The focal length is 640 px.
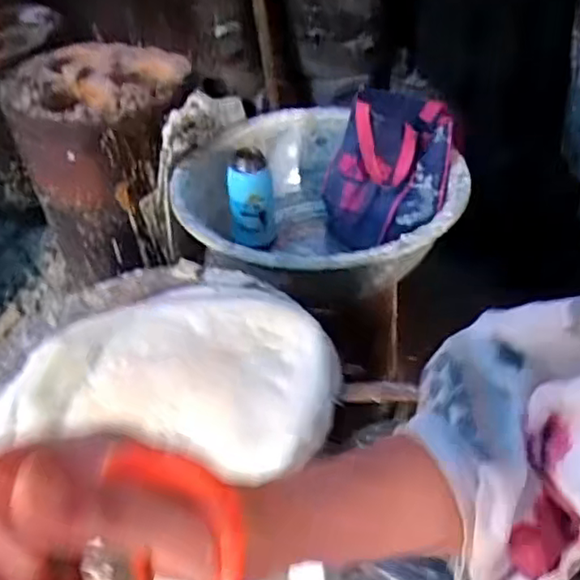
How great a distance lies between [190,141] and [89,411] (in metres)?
0.590

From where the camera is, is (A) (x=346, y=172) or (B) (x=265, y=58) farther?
(B) (x=265, y=58)

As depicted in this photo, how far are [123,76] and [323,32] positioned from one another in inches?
39.88

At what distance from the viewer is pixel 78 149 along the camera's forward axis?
1161 millimetres

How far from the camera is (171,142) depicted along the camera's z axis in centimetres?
109.6

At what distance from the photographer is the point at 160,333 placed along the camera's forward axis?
2.479 feet

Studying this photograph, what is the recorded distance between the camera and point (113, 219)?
1.281 metres

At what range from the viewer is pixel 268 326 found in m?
0.737

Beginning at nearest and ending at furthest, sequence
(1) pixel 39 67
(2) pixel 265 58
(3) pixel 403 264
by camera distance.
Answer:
(3) pixel 403 264 → (1) pixel 39 67 → (2) pixel 265 58

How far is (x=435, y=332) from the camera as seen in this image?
2.142 m

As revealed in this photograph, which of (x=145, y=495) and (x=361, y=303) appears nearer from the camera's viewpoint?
(x=145, y=495)

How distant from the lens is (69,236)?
53.86 inches

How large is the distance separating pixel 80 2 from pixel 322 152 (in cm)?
79.0

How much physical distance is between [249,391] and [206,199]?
0.559 metres

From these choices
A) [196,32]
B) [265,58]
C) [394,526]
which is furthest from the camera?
[265,58]

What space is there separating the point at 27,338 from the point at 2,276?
82.2cm

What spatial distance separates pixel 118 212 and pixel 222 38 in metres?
0.981

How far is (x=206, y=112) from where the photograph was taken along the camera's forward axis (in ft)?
3.852

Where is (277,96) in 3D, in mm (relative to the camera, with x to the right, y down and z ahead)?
(-45, -689, 2339)

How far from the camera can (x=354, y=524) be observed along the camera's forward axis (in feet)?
0.923

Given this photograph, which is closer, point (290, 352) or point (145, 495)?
point (145, 495)

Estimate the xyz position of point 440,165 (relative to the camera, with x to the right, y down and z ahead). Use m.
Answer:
(0.267, -0.220, 1.134)

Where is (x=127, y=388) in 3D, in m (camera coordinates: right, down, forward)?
(-0.178, 0.108, 0.707)
